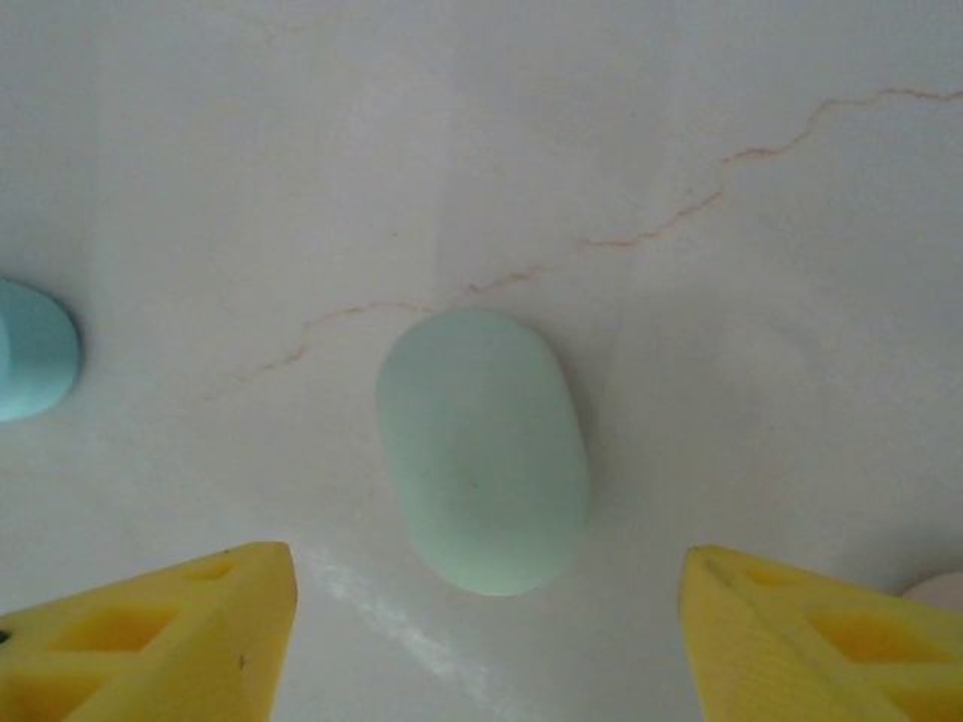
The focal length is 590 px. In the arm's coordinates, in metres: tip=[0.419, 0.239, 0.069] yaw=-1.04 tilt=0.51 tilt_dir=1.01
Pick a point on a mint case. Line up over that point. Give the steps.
Mint case: pixel (482, 453)
Going straight down, the gripper lands at: (514, 532)
Error right in the picture ≈ -0.006 m
Error up in the picture ≈ 0.015 m
Picture right, in the arm's axes = (cos(yaw), sin(yaw)) = (cos(-1.04), sin(-1.04)) = (0.506, -0.862)
Picture up, in the arm's axes = (-sin(yaw), cos(yaw)) = (0.862, 0.506)
Move = error right × picture right + error up × picture up = -0.006 × (0.506, -0.862) + 0.015 × (0.862, 0.506) = (0.010, 0.013) m
Goal = tip + move = (0.419, 0.239) + (0.010, 0.013) = (0.429, 0.252) m
Length of the move = √(0.010² + 0.013²) = 0.016 m
Lined up before the move (within 0.02 m)? 0.016 < 0.02, so yes
